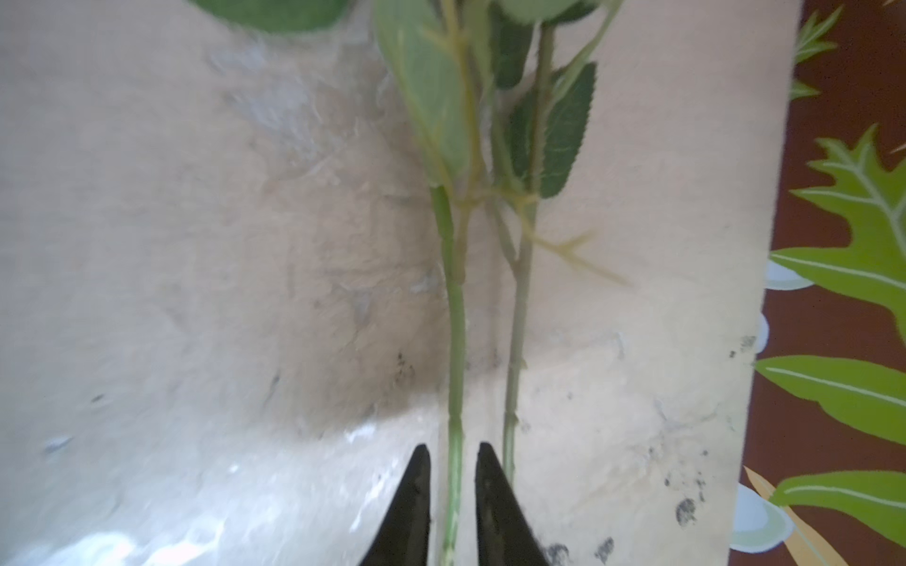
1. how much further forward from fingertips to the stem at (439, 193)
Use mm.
roughly 40 mm
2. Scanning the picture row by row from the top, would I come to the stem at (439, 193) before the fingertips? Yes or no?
yes
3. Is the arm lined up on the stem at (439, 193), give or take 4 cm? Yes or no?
no
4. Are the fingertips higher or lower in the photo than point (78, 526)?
higher
